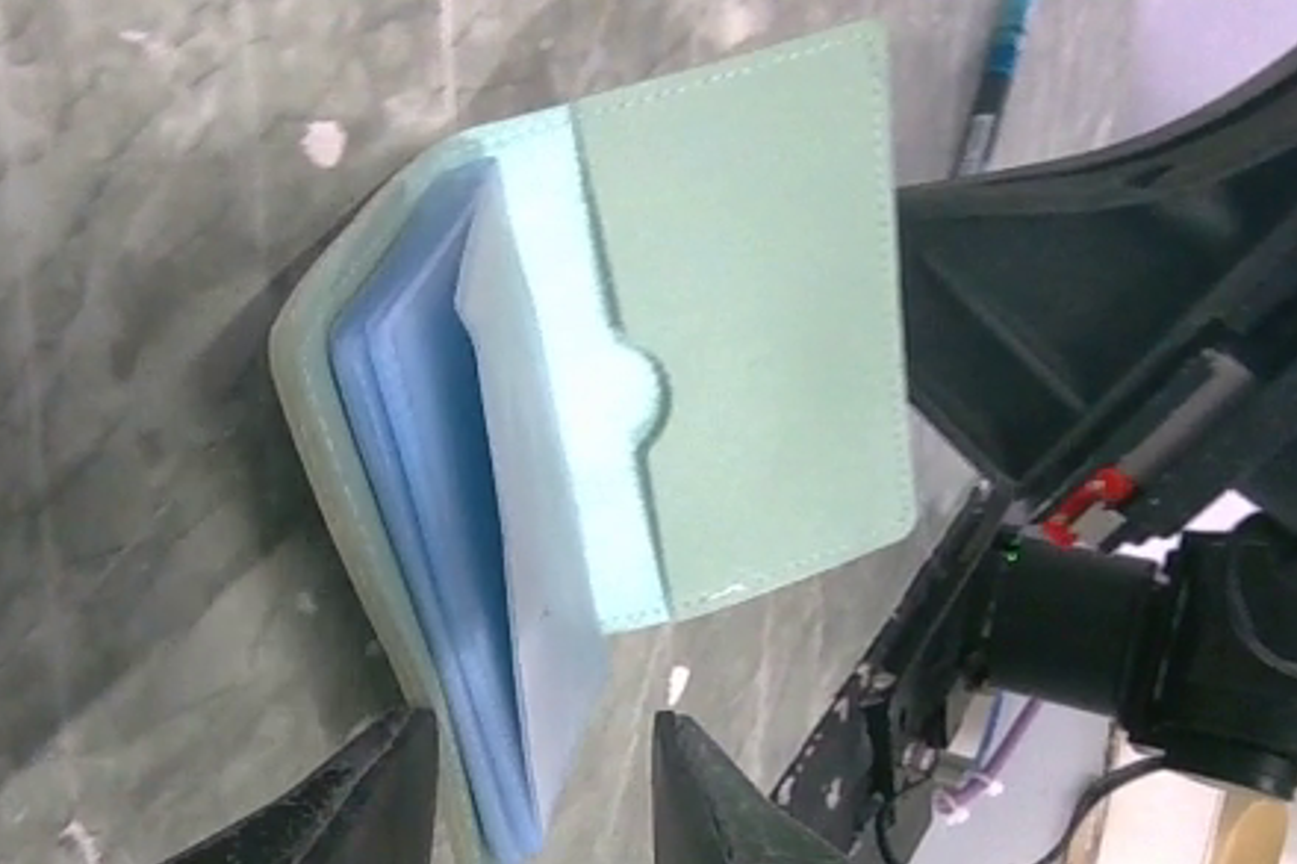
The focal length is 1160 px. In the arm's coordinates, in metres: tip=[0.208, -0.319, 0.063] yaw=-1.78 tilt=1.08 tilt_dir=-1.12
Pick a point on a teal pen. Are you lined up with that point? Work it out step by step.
Teal pen: pixel (1006, 45)
Spot straight below the gripper: (292, 660)
Error right in the image ≈ 0.300 m
Error up in the image ≈ 0.125 m
Image right, in the arm's axes = (cos(yaw), sin(yaw)) = (cos(-1.78), sin(-1.78)) = (-0.208, -0.978)
Image up, in the arm's axes = (-sin(yaw), cos(yaw)) = (0.978, -0.208)
Move = error right * image right + error up * image up = 0.300 * (-0.208, -0.978) + 0.125 * (0.978, -0.208) = (0.060, -0.319) m
Goal = tip + move = (0.208, -0.319) + (0.060, -0.319) = (0.268, -0.638) m
Distance to move = sqrt(0.060^2 + (-0.319)^2) = 0.325 m
Lined up (within 0.02 m)? 0.325 >= 0.02, so no
